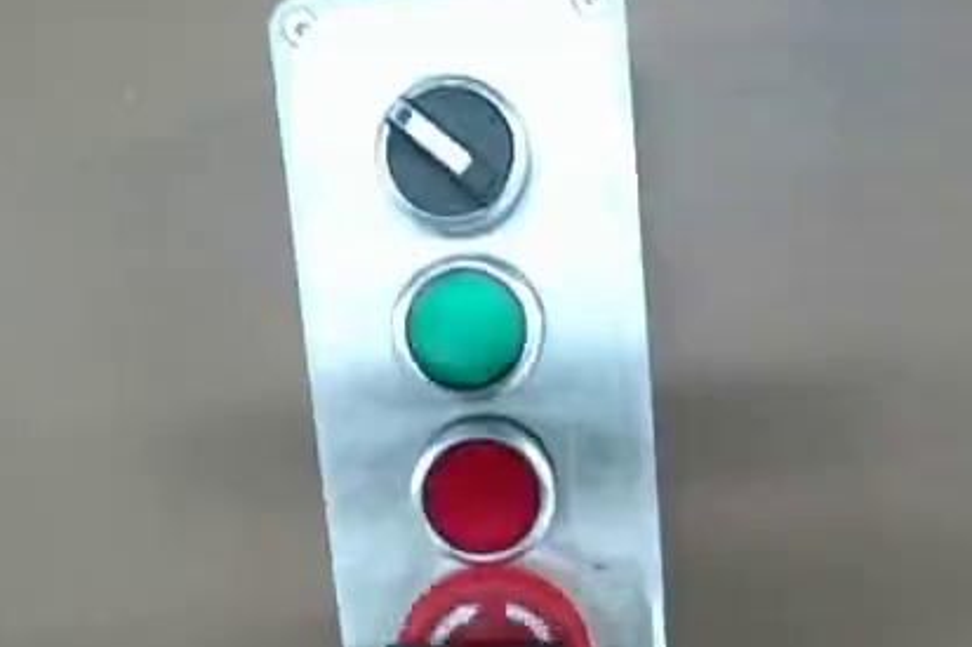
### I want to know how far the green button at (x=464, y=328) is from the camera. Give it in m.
around 0.176 m

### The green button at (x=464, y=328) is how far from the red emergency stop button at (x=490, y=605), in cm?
around 5.4 cm

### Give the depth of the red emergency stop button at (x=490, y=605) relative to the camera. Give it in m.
around 0.176 m

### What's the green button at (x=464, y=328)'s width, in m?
around 0.023 m

